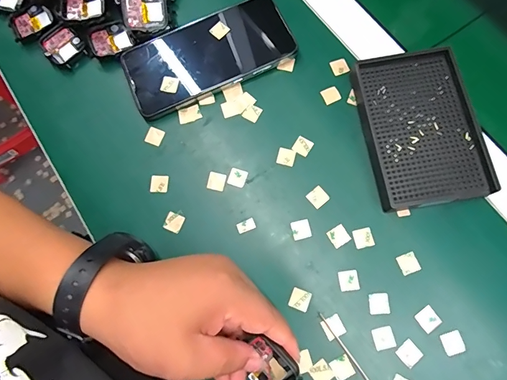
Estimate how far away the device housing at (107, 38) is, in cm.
37.8
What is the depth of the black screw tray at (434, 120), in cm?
33.0
